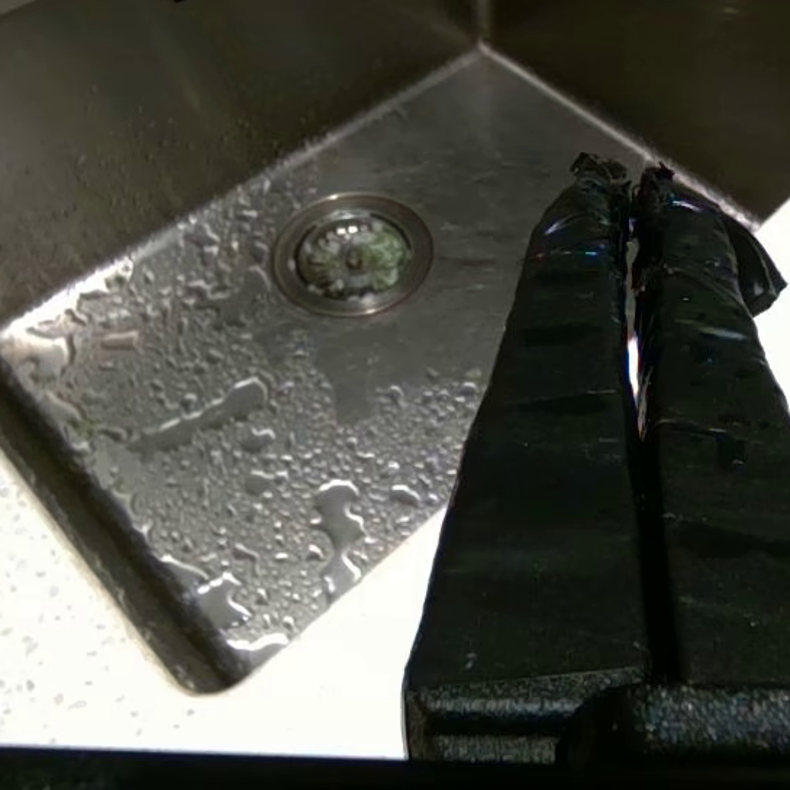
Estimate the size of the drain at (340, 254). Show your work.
True size: about 11.3 cm
Edge pixels: (273, 254), (431, 254)
Size in pixels = 431 - 273 = 158 px
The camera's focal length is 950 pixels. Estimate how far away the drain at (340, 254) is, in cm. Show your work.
Distance = focal length * true size / size in pixels = 950 * 11.3 / 158 = 67.9 cm
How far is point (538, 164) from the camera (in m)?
0.741
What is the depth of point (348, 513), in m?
0.556
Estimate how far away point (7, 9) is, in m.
0.517
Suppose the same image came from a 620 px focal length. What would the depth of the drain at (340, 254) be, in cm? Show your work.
Distance = focal length * true size / size in pixels = 620 * 11.3 / 158 = 44.3 cm
